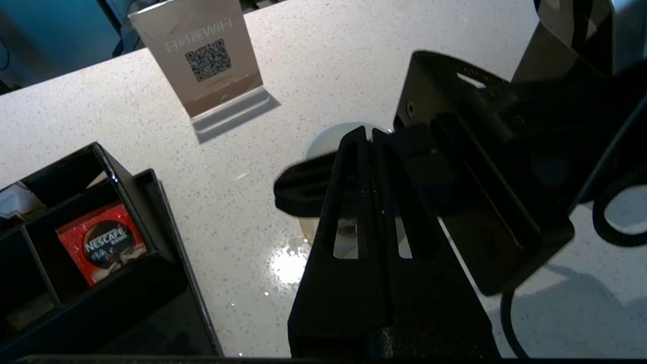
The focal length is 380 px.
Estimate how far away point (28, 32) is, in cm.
152.0
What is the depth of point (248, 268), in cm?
38.4
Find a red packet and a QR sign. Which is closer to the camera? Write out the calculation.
Red packet: at (100, 238), depth ≈ 34.6 cm
QR sign: at (209, 60), depth ≈ 42.3 cm
Comparison: 34.6 < 42.3
Closer: red packet
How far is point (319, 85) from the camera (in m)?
0.509
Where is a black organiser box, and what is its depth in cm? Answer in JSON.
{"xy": [137, 314], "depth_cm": 35.7}
